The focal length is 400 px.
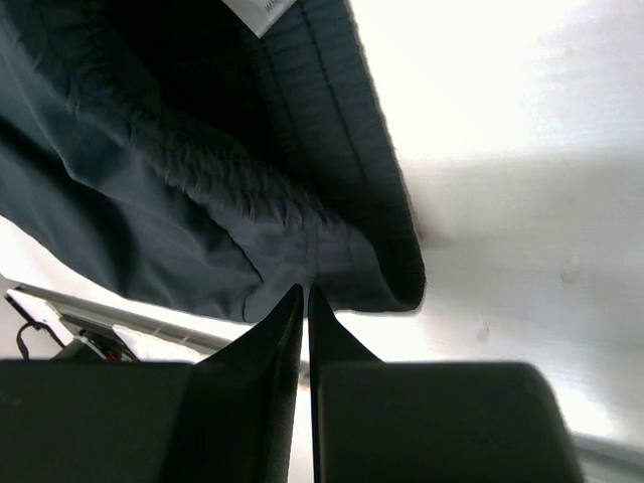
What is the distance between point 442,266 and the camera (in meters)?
0.15

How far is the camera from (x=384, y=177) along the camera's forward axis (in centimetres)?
13.6

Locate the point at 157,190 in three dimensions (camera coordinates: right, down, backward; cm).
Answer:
(-6.9, -2.4, -16.4)

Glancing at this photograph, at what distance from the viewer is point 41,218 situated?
0.834ft

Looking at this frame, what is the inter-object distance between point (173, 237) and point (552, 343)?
175mm

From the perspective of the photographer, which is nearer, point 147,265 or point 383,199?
point 383,199

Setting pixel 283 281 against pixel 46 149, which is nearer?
pixel 283 281

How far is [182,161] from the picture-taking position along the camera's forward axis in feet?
0.42

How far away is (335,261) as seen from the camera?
6.14 inches

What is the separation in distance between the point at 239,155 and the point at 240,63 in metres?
0.03

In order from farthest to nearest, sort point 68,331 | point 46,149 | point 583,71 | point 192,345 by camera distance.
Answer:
point 68,331
point 192,345
point 46,149
point 583,71

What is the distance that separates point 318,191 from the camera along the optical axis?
15.1 cm

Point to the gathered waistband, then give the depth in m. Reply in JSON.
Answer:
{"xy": [302, 211], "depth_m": 0.143}

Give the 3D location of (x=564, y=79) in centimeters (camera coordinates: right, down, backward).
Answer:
(5.9, -4.1, -9.5)

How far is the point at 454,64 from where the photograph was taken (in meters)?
0.10

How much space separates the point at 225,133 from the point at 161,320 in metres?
0.29

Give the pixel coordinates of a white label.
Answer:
(265, 12)

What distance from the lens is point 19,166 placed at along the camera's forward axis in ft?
0.76

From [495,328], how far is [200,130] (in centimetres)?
13.6
